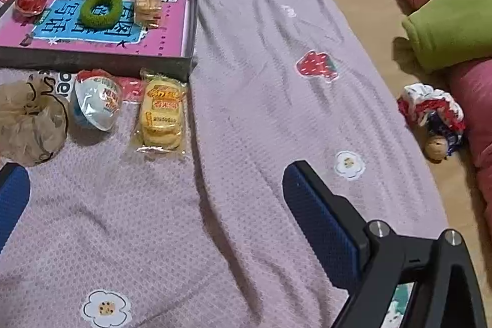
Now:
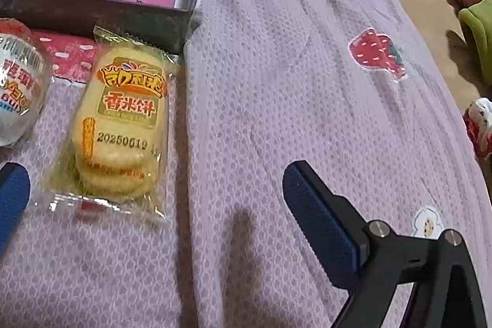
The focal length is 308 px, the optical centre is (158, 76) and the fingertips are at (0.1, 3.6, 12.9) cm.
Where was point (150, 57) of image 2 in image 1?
[172, 84]
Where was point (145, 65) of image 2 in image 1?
[170, 88]
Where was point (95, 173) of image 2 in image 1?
[153, 135]
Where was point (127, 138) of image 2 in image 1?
[166, 118]
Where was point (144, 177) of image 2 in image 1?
[176, 135]
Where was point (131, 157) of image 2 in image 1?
[169, 126]
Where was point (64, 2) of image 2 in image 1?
[115, 57]
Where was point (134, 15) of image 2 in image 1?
[159, 63]
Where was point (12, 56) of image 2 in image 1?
[107, 87]
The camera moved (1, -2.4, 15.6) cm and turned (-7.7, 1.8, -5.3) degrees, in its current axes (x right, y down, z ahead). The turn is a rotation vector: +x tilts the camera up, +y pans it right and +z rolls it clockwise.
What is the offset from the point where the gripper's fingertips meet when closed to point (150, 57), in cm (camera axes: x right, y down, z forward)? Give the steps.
In image 1: (172, 84)
Lens distortion: too large to triangulate
Depth by eye ≈ 16.6 cm
Right of the camera = (x − centre x) × depth ÷ focal length = (150 − 158) × 16.6 ÷ 308 = -0.4 cm
Down from the camera = (y − centre y) × depth ÷ focal length = (57 − 76) × 16.6 ÷ 308 = -1.0 cm
From the fingertips = (right, down, depth) − fingertips = (-0.4, -1.0, 16.6) − (0.1, 3.6, 12.9) = (-0.5, -4.6, 3.7) cm
Between the fingers? no
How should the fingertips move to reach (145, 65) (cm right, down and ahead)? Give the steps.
In image 1: (170, 88)
Lens distortion: too large to triangulate
Depth by eye ≈ 15.9 cm
Right of the camera = (x − centre x) × depth ÷ focal length = (145 − 158) × 15.9 ÷ 308 = -0.7 cm
Down from the camera = (y − centre y) × depth ÷ focal length = (65 − 76) × 15.9 ÷ 308 = -0.6 cm
From the fingertips = (right, down, depth) − fingertips = (-0.7, -0.6, 15.9) − (0.1, 3.6, 12.9) = (-0.8, -4.2, 3.0) cm
Between the fingers? no
